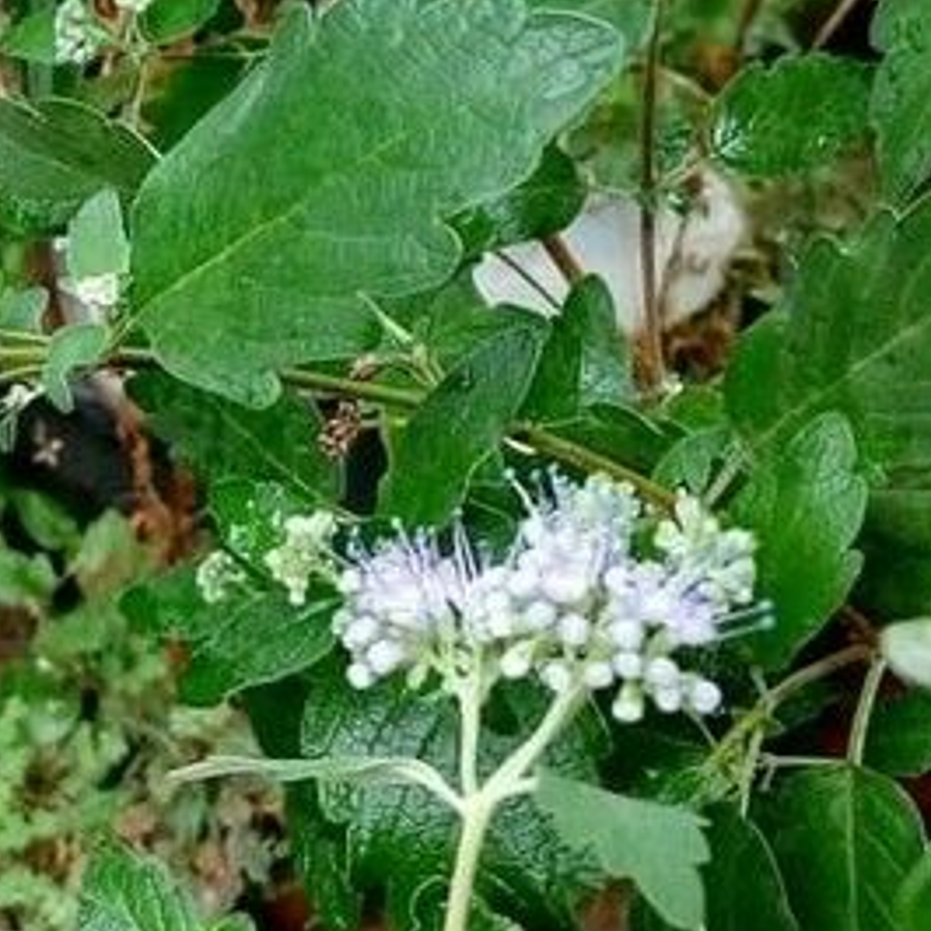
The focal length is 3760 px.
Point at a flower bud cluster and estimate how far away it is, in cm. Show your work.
Pixel: (558, 603)
Edge pixels: (337, 614), (754, 589)
Size in pixels = √((754 − 337)² + (614 − 589)²) = 418 px
Real size ≈ 4.8 cm
Depth = focal length × real size ÷ size in pixels = 3760 × 4.8 ÷ 418 = 43.2 cm
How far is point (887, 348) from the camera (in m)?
0.470
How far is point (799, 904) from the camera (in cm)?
47.8
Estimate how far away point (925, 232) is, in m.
0.463
